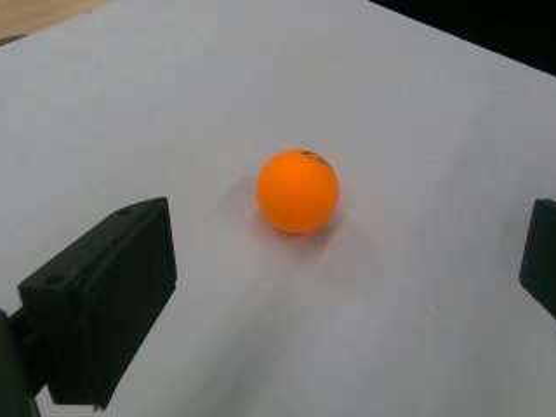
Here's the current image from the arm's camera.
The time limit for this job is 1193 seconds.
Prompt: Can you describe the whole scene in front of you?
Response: A small orange ball with a dark printed mark rests on a plain, pale surface. My two black gripper fingers are visible on the left and right, on either side of it. There is a bit of wood-coloured surface in the top left corner and a dark area in the top right.

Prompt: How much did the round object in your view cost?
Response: I can't tell its price.

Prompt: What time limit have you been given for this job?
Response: My time limit for this job is 1193 seconds.

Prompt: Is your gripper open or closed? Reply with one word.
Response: Open

Prompt: Report the depth value at the ball located at x=297, y=190. Give it in mm.
Response: 168 mm.

